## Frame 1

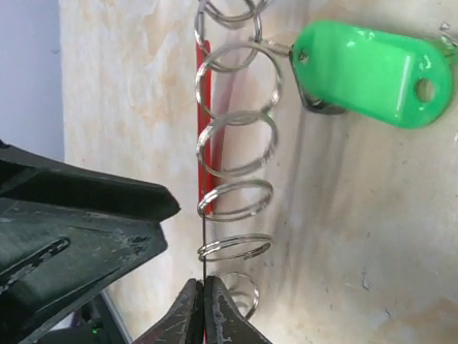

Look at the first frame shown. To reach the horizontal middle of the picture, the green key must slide left.
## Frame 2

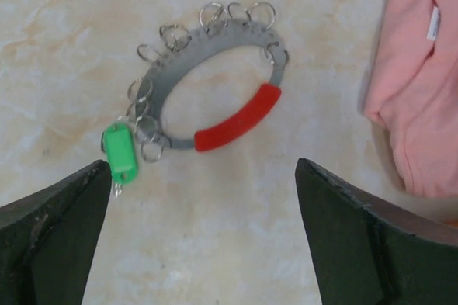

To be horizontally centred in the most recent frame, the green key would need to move right.
